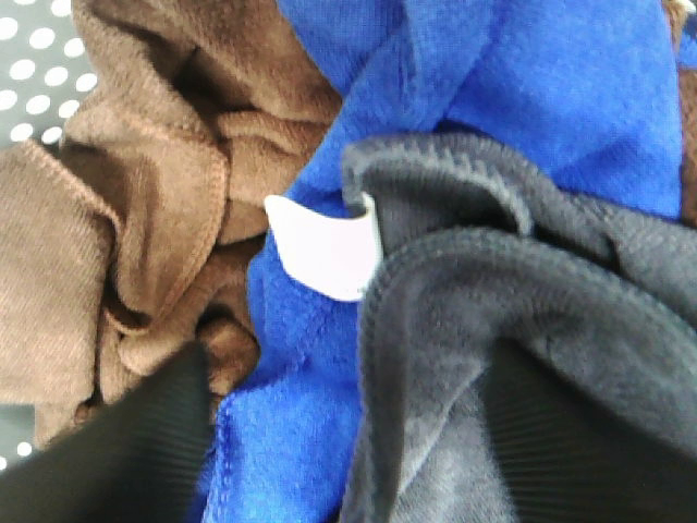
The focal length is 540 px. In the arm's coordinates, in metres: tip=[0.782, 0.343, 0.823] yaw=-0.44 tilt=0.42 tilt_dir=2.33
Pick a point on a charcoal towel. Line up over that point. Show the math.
Charcoal towel: pixel (523, 283)
Going straight down, the gripper lands at: (347, 376)
Error right in the image ≈ 0.035 m
Error up in the image ≈ 0.023 m
Image right, in the arm's axes = (cos(yaw), sin(yaw)) = (cos(-0.44), sin(-0.44)) = (0.905, -0.426)
Image up, in the arm's axes = (-sin(yaw), cos(yaw)) = (0.426, 0.905)
Move = error right · image right + error up · image up = 0.035 · (0.905, -0.426) + 0.023 · (0.426, 0.905) = (0.041, 0.006) m
Goal = tip + move = (0.782, 0.343) + (0.041, 0.006) = (0.823, 0.349) m
Length of the move = √(0.041² + 0.006²) = 0.041 m
Lined up before moving (within 0.02 m)? 0.041 ≥ 0.02, so no
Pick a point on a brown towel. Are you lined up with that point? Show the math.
Brown towel: pixel (143, 196)
Going straight down, the gripper lands at: (347, 376)
Error right in the image ≈ -0.077 m
Error up in the image ≈ 0.034 m
Image right, in the arm's axes = (cos(yaw), sin(yaw)) = (cos(-0.44), sin(-0.44)) = (0.905, -0.426)
Image up, in the arm's axes = (-sin(yaw), cos(yaw)) = (0.426, 0.905)
Move = error right · image right + error up · image up = -0.077 · (0.905, -0.426) + 0.034 · (0.426, 0.905) = (-0.055, 0.064) m
Goal = tip + move = (0.782, 0.343) + (-0.055, 0.064) = (0.727, 0.407) m
Length of the move = √((-0.055)² + 0.064²) = 0.084 m
Lined up (within 0.02 m)? 0.084 ≥ 0.02, so no
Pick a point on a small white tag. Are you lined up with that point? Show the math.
Small white tag: pixel (328, 245)
Going straight down, the gripper lands at: (347, 376)
Error right in the image ≈ -0.007 m
Error up in the image ≈ 0.030 m
Image right, in the arm's axes = (cos(yaw), sin(yaw)) = (cos(-0.44), sin(-0.44)) = (0.905, -0.426)
Image up, in the arm's axes = (-sin(yaw), cos(yaw)) = (0.426, 0.905)
Move = error right · image right + error up · image up = -0.007 · (0.905, -0.426) + 0.030 · (0.426, 0.905) = (0.006, 0.030) m
Goal = tip + move = (0.782, 0.343) + (0.006, 0.030) = (0.788, 0.373) m
Length of the move = √(0.006² + 0.030²) = 0.031 m
Lined up (within 0.02 m)? 0.031 ≥ 0.02, so no
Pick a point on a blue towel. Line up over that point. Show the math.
Blue towel: pixel (523, 88)
Going straight down, the gripper lands at: (347, 376)
Error right in the image ≈ 0.031 m
Error up in the image ≈ 0.063 m
Image right, in the arm's axes = (cos(yaw), sin(yaw)) = (cos(-0.44), sin(-0.44)) = (0.905, -0.426)
Image up, in the arm's axes = (-sin(yaw), cos(yaw)) = (0.426, 0.905)
Move = error right · image right + error up · image up = 0.031 · (0.905, -0.426) + 0.063 · (0.426, 0.905) = (0.055, 0.044) m
Goal = tip + move = (0.782, 0.343) + (0.055, 0.044) = (0.837, 0.387) m
Length of the move = √(0.055² + 0.044²) = 0.070 m
Lined up before moving (within 0.02 m)? 0.070 ≥ 0.02, so no
